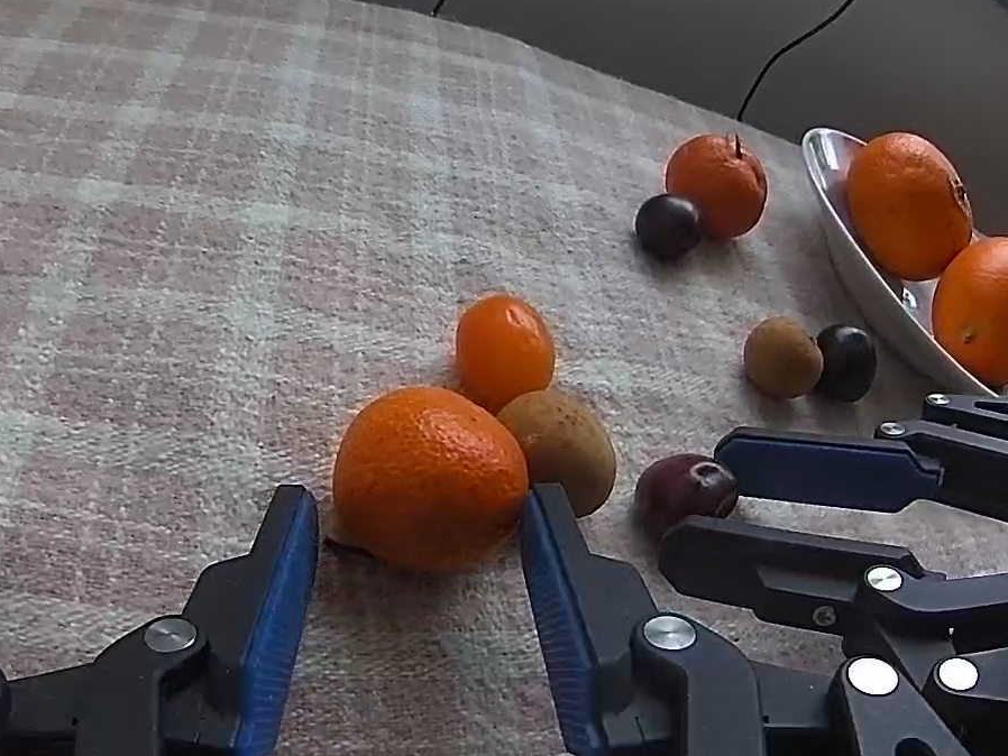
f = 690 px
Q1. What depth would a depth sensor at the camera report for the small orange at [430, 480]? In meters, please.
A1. 0.116

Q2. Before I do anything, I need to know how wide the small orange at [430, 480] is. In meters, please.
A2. 0.035

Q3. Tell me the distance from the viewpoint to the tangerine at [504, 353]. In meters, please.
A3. 0.161

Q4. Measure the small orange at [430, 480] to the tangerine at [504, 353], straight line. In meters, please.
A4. 0.053

